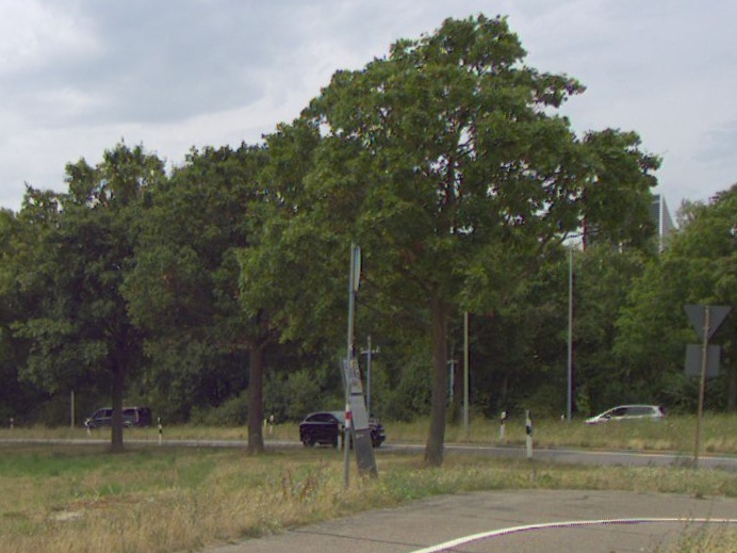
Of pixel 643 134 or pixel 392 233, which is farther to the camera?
pixel 643 134

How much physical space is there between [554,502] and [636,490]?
10.5ft

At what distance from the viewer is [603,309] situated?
6776 centimetres

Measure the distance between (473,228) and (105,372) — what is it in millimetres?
24592

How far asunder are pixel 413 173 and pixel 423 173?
9.10ft

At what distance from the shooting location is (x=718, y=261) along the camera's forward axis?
61005 millimetres

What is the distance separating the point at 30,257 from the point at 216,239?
1248 cm

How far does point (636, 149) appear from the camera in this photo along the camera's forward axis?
26575mm

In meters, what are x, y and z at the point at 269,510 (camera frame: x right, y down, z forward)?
(-0.96, 2.27, 10.67)

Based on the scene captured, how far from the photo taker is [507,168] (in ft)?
90.2

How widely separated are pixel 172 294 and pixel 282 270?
28.3ft

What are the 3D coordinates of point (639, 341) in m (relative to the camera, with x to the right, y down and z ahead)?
(16.25, 4.11, 72.35)

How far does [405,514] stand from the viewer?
1261 centimetres

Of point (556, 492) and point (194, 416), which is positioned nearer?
point (556, 492)

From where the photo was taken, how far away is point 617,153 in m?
25.1

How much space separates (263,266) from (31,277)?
730 inches

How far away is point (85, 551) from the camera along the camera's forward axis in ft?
25.3

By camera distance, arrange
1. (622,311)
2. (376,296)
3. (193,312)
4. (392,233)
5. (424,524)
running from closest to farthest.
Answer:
(424,524), (392,233), (376,296), (193,312), (622,311)

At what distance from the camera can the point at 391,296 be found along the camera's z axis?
3062cm

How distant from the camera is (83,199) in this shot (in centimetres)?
4386

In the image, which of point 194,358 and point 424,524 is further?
point 194,358

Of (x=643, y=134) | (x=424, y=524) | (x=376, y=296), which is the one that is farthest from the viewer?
(x=376, y=296)

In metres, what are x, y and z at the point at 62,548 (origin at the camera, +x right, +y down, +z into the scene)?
(-2.38, 2.05, 7.99)
